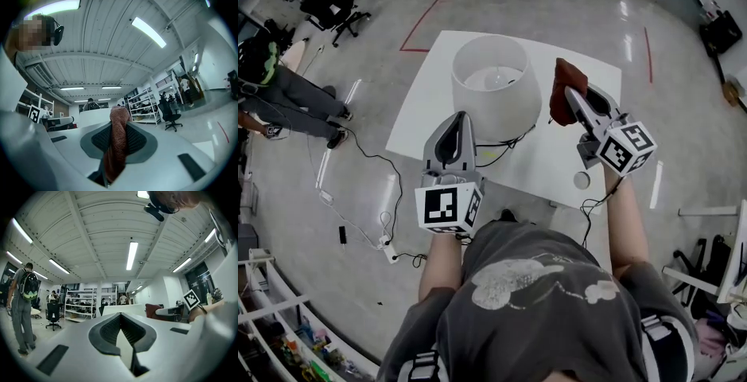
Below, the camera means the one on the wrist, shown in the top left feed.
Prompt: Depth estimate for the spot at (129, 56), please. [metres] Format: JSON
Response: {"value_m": 1.88}

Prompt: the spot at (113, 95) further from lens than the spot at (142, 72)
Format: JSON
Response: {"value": true}

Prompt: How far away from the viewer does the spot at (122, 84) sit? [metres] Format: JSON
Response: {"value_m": 4.04}

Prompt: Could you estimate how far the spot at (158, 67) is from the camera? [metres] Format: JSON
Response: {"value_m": 2.54}

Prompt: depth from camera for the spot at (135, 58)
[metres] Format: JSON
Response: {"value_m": 2.03}

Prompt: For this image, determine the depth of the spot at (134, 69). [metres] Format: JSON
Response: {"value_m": 2.69}

